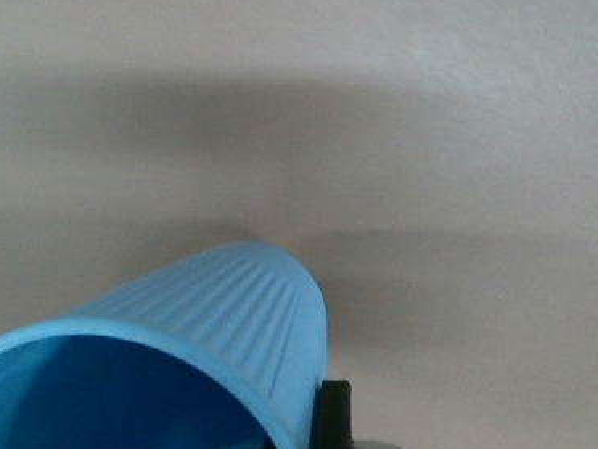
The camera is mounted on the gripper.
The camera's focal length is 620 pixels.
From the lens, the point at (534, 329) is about 26.0 cm away.
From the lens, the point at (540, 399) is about 26.7 cm away.
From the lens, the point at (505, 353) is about 26.3 cm away.
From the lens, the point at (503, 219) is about 25.0 cm away.
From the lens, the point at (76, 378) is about 17.9 cm away.
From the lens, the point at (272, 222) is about 26.0 cm away.
